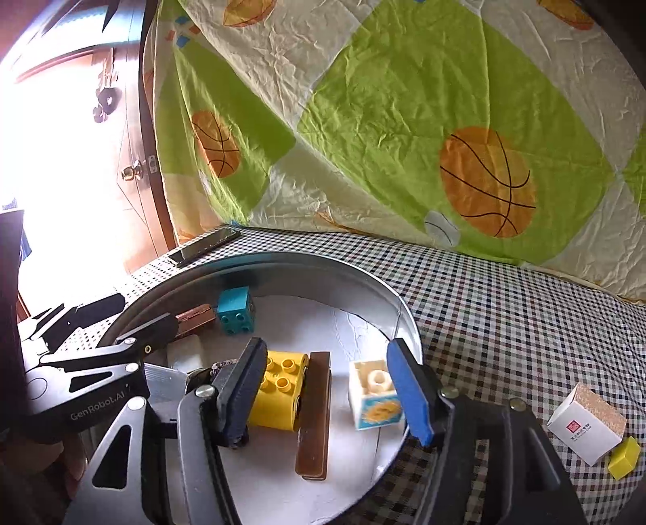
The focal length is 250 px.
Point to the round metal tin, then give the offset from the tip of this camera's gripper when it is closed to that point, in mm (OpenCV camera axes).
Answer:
(323, 267), offset (-3, -48, 120)

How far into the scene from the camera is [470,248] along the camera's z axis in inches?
13.94

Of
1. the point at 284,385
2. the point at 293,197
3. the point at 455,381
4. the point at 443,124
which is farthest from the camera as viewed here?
the point at 293,197

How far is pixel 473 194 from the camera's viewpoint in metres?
0.29

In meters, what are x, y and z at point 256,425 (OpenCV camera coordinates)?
(-0.048, 0.100, 0.144)

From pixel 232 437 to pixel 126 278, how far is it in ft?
1.66

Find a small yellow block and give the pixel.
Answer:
(624, 458)

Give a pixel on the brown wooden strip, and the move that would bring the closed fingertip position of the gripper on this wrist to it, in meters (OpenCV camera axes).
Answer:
[314,412], offset (-0.009, 0.050, 0.015)

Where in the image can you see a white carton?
(586, 422)

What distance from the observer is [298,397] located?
0.15 meters

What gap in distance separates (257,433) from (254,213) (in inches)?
16.84

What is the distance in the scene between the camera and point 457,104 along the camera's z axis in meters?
0.23

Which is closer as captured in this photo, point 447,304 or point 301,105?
point 447,304

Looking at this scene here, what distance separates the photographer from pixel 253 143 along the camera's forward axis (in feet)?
1.36

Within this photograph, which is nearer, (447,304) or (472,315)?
(472,315)

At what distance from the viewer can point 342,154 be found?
360 mm

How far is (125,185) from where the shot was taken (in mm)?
640

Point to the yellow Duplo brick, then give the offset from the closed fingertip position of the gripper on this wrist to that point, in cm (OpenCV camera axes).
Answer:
(279, 388), offset (-3.1, 3.3, 1.6)

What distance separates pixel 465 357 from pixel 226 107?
57.0 centimetres

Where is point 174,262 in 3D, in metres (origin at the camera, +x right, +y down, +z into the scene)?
(-0.293, -0.030, 0.417)

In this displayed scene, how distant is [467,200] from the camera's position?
30.4cm

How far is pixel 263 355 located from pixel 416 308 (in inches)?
8.37
